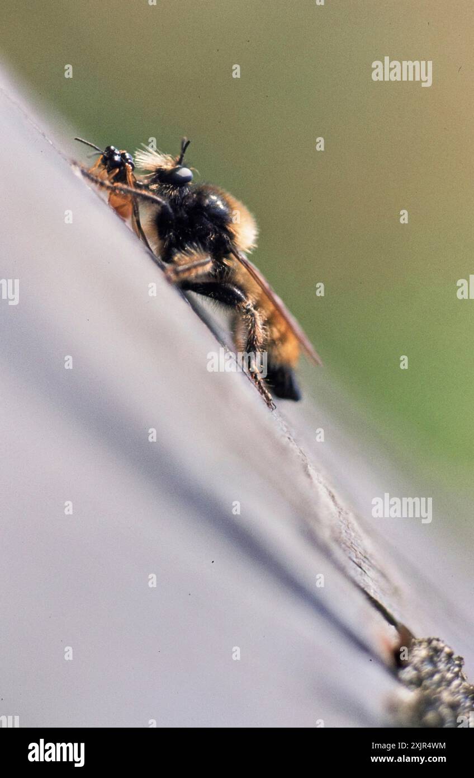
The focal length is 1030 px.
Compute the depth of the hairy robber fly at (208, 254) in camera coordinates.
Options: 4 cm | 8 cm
8 cm

